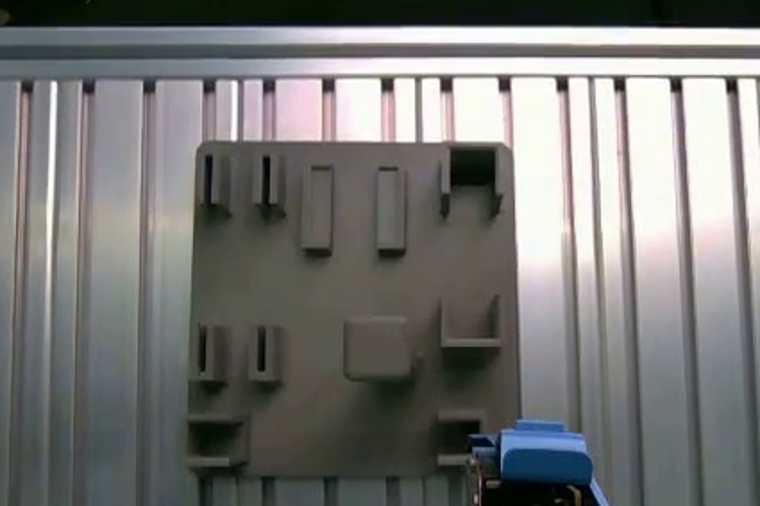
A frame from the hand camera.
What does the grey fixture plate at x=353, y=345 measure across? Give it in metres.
The true width of the grey fixture plate at x=353, y=345 is 0.206 m.
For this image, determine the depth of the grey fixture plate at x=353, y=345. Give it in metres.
Looking through the camera, the grey fixture plate at x=353, y=345 is about 0.315 m away.
